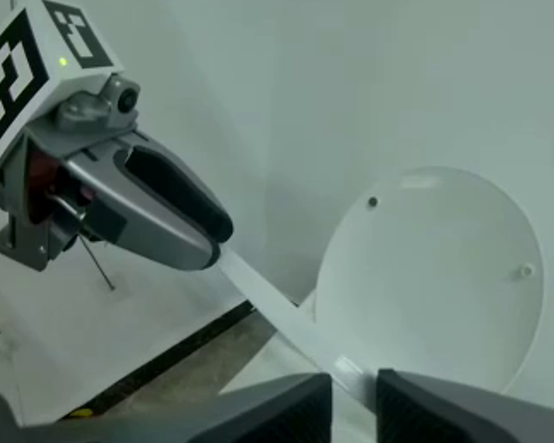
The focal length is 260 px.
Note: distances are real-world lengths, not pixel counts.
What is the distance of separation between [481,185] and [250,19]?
0.76 meters

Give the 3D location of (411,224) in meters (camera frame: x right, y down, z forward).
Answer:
(0.202, 0.003, 0.355)

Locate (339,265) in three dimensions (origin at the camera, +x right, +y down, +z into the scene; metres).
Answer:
(0.113, 0.082, 0.461)

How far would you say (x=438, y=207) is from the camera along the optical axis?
32.0 centimetres

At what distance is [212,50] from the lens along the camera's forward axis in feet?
2.14

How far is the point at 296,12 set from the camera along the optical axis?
0.71 meters

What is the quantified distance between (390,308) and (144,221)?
1.277 feet

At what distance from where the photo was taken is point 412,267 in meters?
0.36

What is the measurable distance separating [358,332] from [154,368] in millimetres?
789

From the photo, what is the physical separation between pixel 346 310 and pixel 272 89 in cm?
74.1

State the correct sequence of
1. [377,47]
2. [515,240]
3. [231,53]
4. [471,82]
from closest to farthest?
[515,240] < [471,82] < [377,47] < [231,53]

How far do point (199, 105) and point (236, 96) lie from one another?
128 mm

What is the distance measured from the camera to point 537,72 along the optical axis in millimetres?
321

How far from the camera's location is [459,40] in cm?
42.5

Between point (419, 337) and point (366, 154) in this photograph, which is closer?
point (419, 337)

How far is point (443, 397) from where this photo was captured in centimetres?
6.2

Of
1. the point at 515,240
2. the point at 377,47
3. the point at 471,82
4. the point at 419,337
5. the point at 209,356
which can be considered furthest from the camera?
the point at 209,356

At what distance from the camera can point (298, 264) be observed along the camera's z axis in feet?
3.33

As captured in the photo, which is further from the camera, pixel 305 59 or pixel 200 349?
pixel 200 349

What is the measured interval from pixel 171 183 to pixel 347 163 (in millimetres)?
617

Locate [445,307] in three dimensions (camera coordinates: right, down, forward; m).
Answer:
(0.246, 0.127, 0.313)

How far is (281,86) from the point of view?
32.95 inches

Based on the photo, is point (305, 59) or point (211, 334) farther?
point (211, 334)
